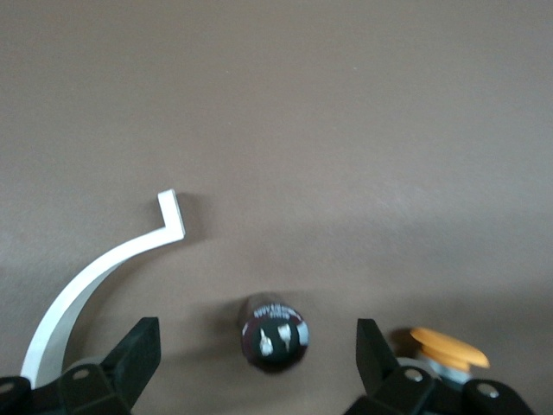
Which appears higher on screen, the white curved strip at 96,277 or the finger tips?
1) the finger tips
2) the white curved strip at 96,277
2
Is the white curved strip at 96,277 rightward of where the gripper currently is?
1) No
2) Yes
1
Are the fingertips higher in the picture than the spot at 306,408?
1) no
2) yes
2
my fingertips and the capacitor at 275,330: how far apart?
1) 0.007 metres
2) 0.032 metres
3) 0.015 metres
2
